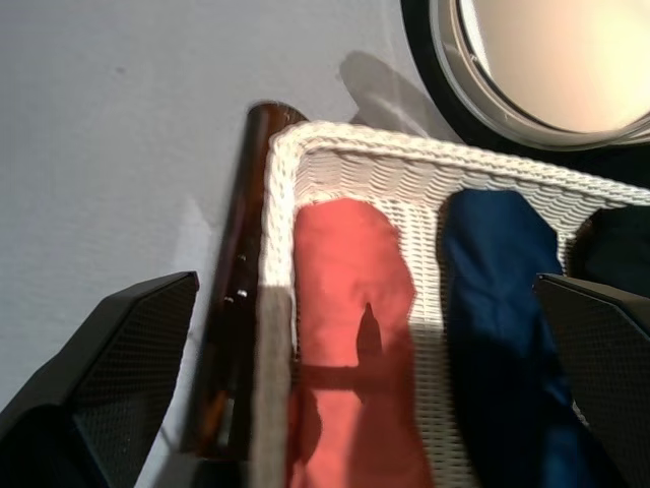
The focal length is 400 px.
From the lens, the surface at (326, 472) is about 23.7 cm away.
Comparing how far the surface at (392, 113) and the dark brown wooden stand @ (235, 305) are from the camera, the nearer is the dark brown wooden stand @ (235, 305).
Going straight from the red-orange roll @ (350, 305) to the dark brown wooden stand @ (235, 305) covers 8.7 cm.
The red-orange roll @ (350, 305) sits 25.8 cm from the camera.
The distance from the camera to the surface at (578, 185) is 33.3 cm.
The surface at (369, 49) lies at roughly 82.2 cm from the camera.
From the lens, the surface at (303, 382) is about 25.6 cm away.
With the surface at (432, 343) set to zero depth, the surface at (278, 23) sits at 47.5 cm.
